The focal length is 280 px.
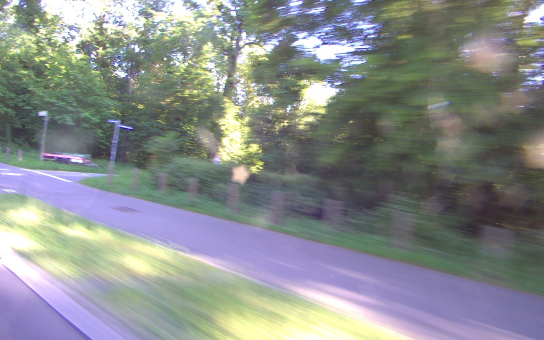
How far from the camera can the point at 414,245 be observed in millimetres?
6557

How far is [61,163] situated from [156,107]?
868 cm

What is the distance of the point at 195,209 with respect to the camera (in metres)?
8.84

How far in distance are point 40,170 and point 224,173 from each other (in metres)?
12.5

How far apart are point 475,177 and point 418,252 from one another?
1882 millimetres

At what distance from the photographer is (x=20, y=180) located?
11.1 meters

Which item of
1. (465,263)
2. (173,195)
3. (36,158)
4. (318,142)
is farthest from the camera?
(36,158)

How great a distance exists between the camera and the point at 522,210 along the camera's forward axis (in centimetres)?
1075

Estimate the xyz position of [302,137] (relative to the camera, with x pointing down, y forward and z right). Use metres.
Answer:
(-1.57, 11.42, 1.21)

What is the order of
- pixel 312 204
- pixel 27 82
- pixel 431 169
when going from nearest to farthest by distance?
pixel 431 169, pixel 312 204, pixel 27 82

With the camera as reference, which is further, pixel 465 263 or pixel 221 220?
pixel 221 220

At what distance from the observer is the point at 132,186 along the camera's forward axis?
11.0 m

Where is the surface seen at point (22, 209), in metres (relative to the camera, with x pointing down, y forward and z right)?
(0.65, 5.90, -5.29)

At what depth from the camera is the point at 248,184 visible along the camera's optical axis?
10542 millimetres

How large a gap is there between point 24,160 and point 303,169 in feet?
69.3

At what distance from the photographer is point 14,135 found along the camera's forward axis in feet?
83.4

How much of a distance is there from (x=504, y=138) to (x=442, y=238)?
110 inches

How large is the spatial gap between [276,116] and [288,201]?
334cm

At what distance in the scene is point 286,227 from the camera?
725 cm

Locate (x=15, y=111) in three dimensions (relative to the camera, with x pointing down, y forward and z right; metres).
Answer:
(-5.54, 24.47, -22.58)

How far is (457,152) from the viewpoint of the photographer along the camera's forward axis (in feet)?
16.9

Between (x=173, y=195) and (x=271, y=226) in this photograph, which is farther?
(x=173, y=195)

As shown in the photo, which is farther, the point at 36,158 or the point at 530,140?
the point at 36,158
